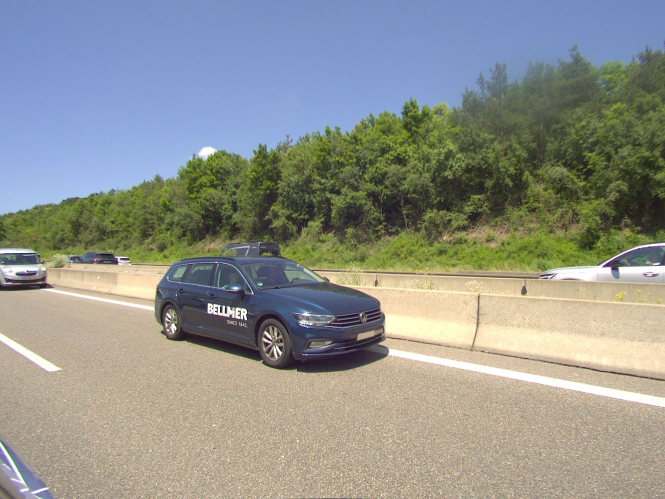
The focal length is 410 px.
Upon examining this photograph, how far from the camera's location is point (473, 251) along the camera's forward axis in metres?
34.0

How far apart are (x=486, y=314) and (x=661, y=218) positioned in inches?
1210

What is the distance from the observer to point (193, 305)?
262 inches

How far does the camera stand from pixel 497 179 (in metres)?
36.8

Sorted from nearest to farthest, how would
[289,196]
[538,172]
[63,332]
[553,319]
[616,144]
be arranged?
1. [553,319]
2. [63,332]
3. [616,144]
4. [538,172]
5. [289,196]

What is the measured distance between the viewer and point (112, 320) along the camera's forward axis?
31.9 ft

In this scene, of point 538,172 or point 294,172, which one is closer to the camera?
point 538,172

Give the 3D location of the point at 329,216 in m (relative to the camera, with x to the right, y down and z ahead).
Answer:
(-0.36, -4.10, 52.01)

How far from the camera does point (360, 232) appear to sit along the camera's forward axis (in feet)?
152

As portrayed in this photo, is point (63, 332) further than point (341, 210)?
No

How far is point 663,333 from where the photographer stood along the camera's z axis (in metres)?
4.82

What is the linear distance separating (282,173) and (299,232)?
8.08m

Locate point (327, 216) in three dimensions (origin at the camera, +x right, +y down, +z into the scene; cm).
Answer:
(-67, -409, 5195)

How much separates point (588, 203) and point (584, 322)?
2950 cm

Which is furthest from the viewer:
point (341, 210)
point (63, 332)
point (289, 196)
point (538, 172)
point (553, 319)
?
point (289, 196)

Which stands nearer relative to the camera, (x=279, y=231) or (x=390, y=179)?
(x=390, y=179)

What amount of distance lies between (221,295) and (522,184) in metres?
36.5

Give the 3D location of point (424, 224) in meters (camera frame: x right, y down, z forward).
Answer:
(9.06, -2.38, 40.76)

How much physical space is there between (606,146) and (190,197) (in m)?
58.9

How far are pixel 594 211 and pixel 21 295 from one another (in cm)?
3267

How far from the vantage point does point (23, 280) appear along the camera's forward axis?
18.8 m

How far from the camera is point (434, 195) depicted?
40325 mm

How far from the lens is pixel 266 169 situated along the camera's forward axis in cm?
5356
